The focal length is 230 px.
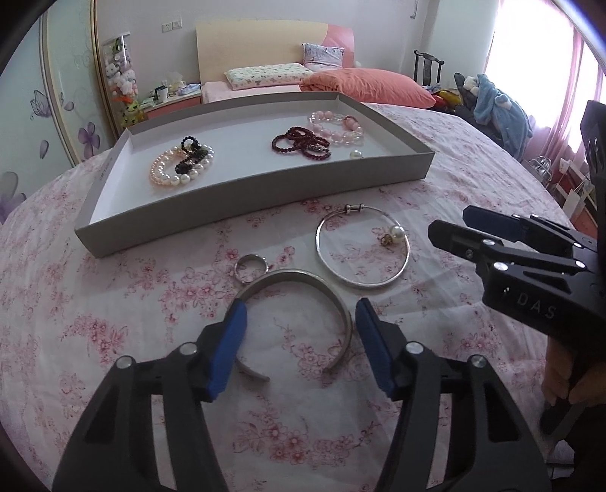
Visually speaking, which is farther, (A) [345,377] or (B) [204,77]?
(B) [204,77]

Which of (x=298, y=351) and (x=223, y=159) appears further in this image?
(x=223, y=159)

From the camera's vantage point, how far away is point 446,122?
402 millimetres

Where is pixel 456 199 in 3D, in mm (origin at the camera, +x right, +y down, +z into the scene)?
(165, -51, 206)

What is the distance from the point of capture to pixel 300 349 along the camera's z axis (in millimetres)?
114

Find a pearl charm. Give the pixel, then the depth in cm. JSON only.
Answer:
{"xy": [395, 231], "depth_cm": 15.7}

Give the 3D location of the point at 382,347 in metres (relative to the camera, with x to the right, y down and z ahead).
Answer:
(0.030, 0.038, 0.078)

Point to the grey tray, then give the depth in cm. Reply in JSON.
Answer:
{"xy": [242, 193], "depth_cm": 15.2}

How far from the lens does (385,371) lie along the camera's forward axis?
0.070 metres

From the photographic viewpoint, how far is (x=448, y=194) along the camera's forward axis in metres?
0.210

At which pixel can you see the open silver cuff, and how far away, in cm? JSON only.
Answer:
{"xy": [299, 299], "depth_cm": 13.2}

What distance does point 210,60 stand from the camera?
1.346 m

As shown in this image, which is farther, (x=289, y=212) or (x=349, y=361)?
(x=289, y=212)

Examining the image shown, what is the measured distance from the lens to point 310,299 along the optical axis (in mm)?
133

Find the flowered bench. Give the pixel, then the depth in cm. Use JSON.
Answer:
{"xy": [113, 321], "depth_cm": 10.9}

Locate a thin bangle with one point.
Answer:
(363, 245)

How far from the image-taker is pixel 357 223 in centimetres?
17.3

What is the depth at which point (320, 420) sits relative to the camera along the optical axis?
0.091m

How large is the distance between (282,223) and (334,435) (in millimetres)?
140

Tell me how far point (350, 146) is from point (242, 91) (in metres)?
1.490

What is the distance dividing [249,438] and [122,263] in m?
0.146

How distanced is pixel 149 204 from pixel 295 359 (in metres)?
0.129

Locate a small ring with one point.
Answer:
(250, 267)
